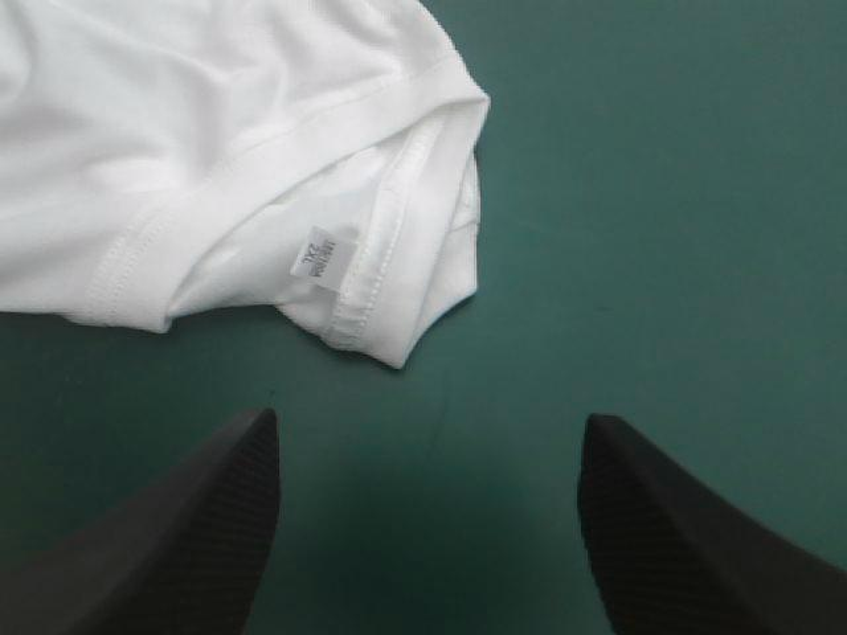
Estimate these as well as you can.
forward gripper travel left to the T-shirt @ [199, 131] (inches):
5
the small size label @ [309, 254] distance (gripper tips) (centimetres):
8
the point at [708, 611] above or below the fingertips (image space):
below
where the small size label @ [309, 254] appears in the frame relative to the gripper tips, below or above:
above
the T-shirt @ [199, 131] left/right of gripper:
left
